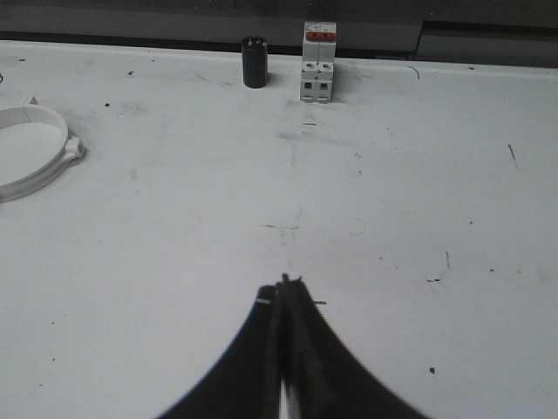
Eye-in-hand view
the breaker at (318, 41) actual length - 3.4 inches
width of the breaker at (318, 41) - 1.4 inches
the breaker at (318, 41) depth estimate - 18.5 inches
